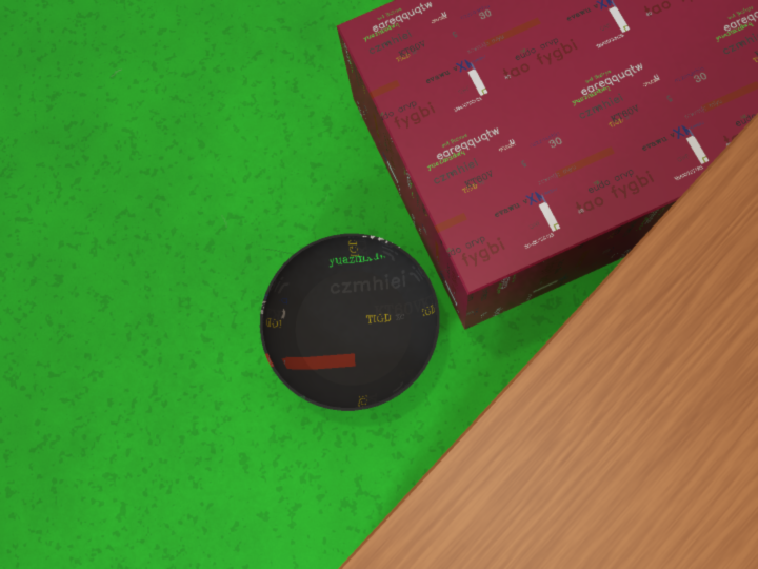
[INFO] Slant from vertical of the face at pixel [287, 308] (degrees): 50
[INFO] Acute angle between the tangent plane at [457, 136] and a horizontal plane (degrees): 0
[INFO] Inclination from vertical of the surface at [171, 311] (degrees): 90
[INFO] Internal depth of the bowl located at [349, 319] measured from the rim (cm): 1.7
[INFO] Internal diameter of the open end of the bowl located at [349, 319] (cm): 8.1
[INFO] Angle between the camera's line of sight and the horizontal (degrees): 75
